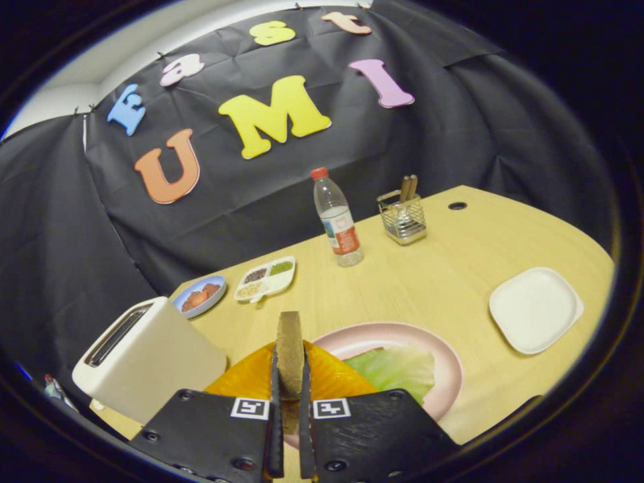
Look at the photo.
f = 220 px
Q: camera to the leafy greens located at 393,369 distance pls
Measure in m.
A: Approximately 0.172 metres
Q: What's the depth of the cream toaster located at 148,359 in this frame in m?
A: Approximately 0.136 metres
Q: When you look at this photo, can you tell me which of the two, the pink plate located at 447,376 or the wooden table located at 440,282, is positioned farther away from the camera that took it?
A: The wooden table
